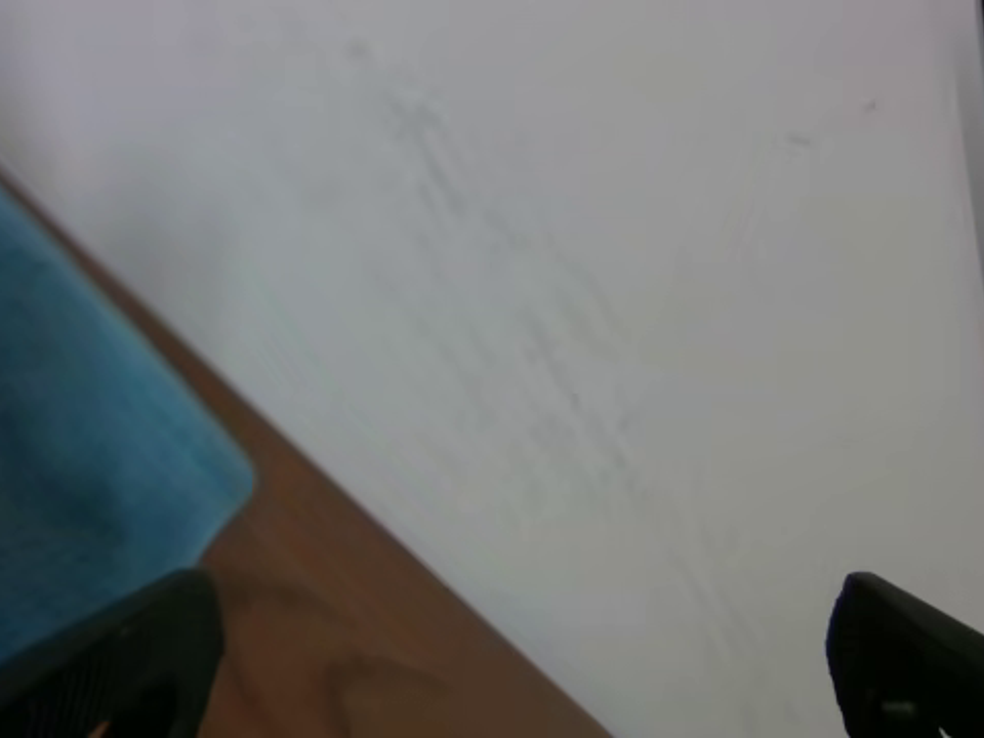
- Project the fingertip-to-cloth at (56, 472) vector onto the approach axis: how long is it?
- 7.3 cm.
- what's the side-to-side gap from the fingers to the cloth
- Left by 12.1 cm.
